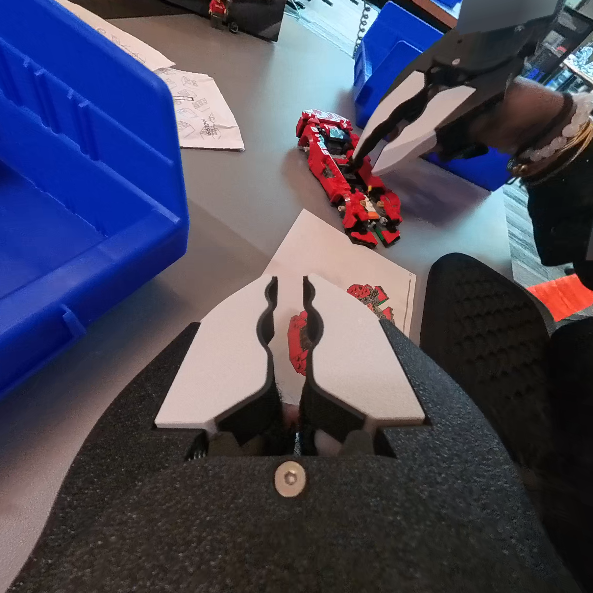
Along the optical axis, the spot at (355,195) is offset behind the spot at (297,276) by 4.8 cm.
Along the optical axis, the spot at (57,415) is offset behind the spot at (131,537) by 7.3 cm.
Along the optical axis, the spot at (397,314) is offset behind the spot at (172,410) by 15.8 cm.
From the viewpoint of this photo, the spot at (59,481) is 10.6 cm away.
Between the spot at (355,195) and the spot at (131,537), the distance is 26.4 cm.
